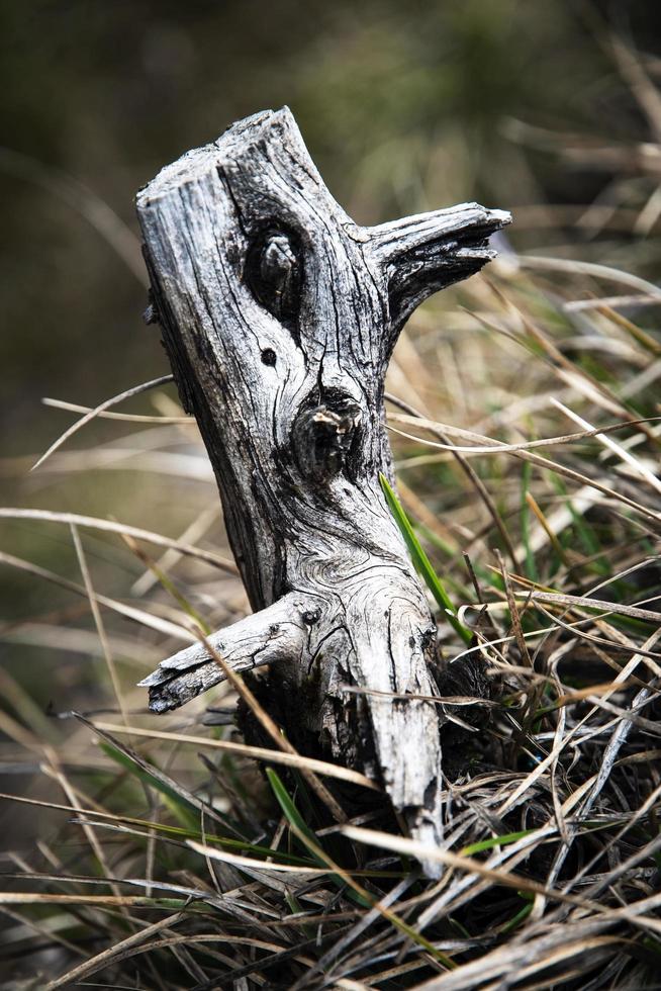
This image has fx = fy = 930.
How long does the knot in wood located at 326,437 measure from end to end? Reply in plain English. I'd put the knot in wood located at 326,437 at 24 mm.
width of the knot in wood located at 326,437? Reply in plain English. That'd be about 16 mm.
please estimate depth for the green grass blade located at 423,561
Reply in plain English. Roughly 262 mm from the viewpoint.
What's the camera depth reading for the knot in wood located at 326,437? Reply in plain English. Approximately 233 mm.
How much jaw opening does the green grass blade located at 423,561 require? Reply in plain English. About 4 mm across.
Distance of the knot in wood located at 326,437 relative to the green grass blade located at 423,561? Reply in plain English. About 52 mm apart.
